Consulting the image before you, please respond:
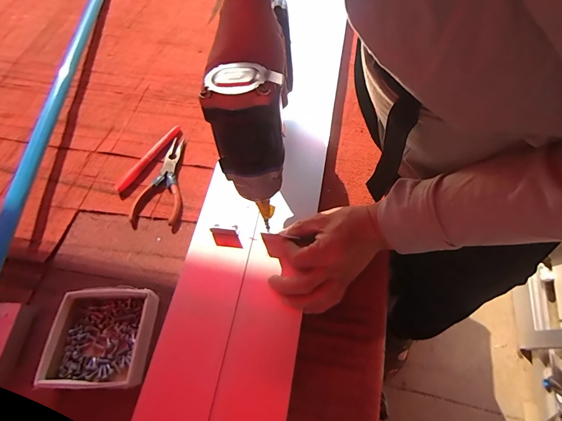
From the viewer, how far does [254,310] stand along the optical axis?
384 millimetres

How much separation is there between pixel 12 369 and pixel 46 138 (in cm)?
31.1

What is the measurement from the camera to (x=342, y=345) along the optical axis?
0.385m

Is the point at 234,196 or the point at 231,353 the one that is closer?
the point at 231,353

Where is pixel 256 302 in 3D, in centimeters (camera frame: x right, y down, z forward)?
(-2.7, 10.7, 38.7)

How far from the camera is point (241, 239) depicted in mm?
423

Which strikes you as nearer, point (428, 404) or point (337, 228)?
point (337, 228)

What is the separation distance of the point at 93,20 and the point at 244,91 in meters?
0.579

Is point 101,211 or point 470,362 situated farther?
point 470,362

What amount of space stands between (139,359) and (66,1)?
72.2cm

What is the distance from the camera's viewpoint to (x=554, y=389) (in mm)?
841

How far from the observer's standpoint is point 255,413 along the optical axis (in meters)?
0.338

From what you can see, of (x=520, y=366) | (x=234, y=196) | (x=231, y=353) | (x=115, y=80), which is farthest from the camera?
(x=520, y=366)

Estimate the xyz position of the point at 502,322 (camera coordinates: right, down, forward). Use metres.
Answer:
(0.716, 0.363, 0.982)

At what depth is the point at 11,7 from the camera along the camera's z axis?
709 mm

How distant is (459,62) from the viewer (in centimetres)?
21.7

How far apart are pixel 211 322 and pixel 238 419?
4.01 inches

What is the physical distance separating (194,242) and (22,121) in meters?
0.383

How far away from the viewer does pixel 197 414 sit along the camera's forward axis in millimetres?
341

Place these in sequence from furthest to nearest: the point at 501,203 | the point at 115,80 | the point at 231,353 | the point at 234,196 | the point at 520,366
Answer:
the point at 520,366
the point at 115,80
the point at 234,196
the point at 231,353
the point at 501,203

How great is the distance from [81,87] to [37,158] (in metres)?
0.170

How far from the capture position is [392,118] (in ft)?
1.005

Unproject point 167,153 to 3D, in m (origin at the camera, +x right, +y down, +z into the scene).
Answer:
(-0.169, -0.086, 0.518)
